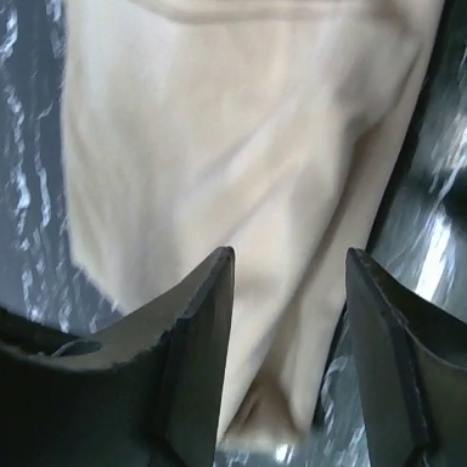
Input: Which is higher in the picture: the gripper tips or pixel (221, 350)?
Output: the gripper tips
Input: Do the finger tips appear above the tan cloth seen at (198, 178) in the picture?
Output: no
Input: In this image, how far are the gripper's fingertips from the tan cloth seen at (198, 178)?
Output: around 0.102 m
